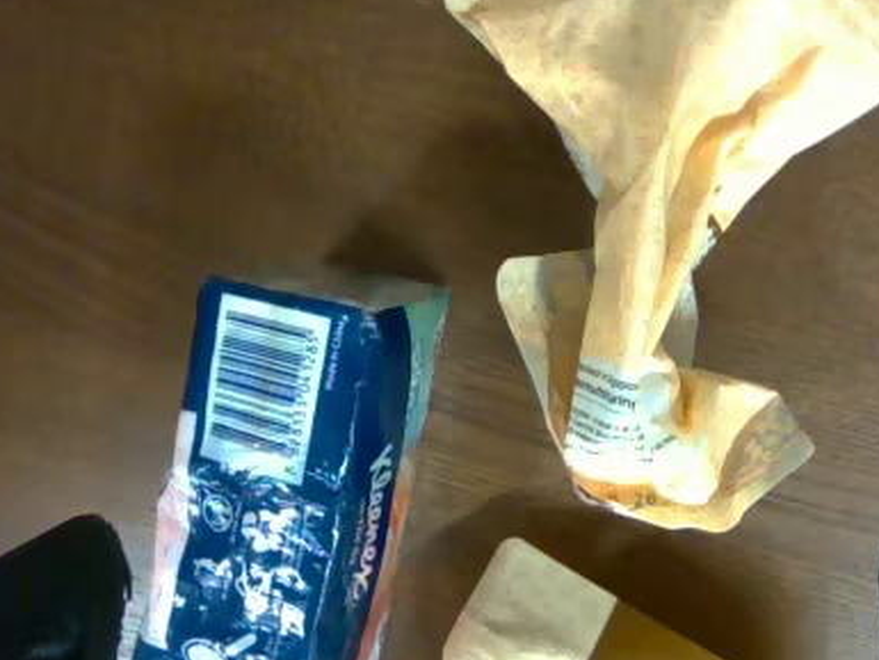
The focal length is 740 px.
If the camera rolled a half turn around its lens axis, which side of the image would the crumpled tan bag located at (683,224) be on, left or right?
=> left
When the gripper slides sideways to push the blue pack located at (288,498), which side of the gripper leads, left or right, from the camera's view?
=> left
